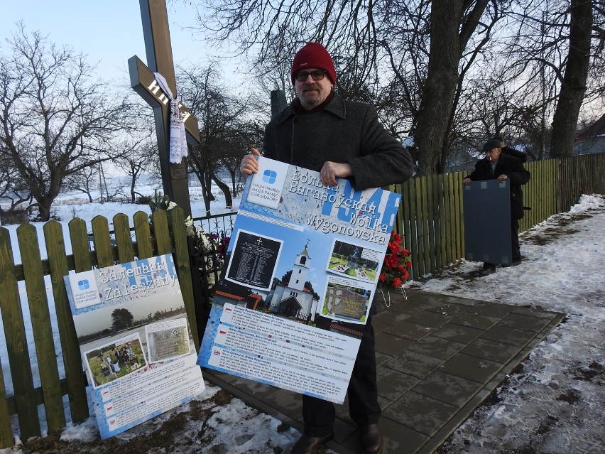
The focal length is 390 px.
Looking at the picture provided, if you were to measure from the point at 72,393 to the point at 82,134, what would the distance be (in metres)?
15.6

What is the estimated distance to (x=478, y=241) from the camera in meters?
5.85

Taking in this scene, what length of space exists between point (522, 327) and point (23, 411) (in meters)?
3.94

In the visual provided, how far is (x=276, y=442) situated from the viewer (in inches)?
90.2

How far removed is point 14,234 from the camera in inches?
424

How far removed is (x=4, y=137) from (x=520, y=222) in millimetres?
16633

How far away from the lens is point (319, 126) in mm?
1968

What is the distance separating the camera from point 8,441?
7.91ft

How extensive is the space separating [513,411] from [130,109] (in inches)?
685

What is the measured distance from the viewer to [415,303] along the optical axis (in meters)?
4.54

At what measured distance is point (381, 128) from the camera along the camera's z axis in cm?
201

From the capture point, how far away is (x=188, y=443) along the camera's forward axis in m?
2.36

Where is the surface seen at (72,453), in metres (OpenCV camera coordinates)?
(-1.39, 1.36, 2.36)

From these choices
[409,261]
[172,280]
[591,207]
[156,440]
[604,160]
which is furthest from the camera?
[604,160]

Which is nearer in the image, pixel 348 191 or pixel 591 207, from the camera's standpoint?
pixel 348 191

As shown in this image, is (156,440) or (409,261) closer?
(156,440)

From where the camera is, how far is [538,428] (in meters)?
2.23

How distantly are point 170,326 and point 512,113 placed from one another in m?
13.0

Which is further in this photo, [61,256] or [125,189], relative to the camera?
[125,189]

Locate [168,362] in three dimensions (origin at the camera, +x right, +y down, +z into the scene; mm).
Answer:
(-949, 962, 2779)

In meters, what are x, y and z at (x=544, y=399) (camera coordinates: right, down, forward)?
(1.54, 1.10, 2.50)

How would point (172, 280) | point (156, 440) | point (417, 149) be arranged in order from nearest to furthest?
point (156, 440) < point (172, 280) < point (417, 149)

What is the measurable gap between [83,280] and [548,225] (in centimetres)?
967
